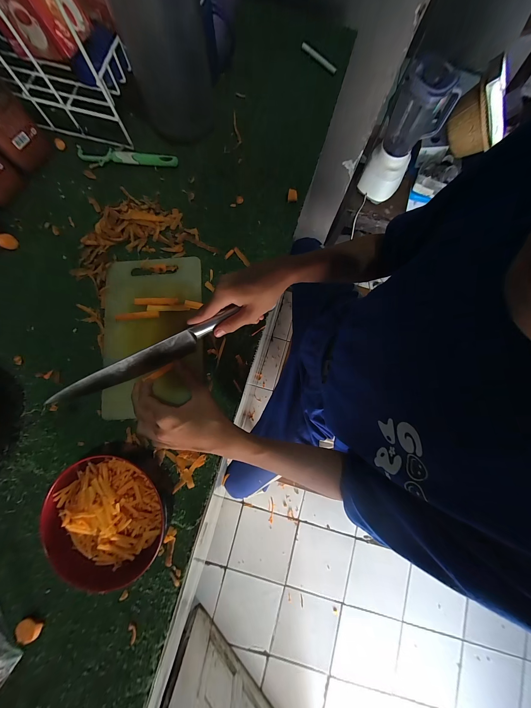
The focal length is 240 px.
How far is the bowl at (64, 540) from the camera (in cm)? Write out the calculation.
Edge pixels: (104, 454), (104, 593)
True size ≈ 17.2 cm
Size in pixels = 593 - 454 = 139 px
Depth = focal length · true size / size in pixels = 240 · 17.2 / 139 = 29.7 cm
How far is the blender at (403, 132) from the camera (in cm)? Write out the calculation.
Edge pixels: (446, 61), (366, 198)
True size ≈ 57.7 cm
Size in pixels = √((446 - 366)² + (198 - 61)²) = 159 px
Depth = focal length · true size / size in pixels = 240 · 57.7 / 159 = 87.1 cm
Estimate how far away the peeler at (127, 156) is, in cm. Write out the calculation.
Edge pixels: (77, 156), (178, 163)
True size ≈ 18.0 cm
Size in pixels = √((178 - 77)² + (163 - 156)²) = 101 px
Depth = focal length · true size / size in pixels = 240 · 18.0 / 101 = 42.8 cm
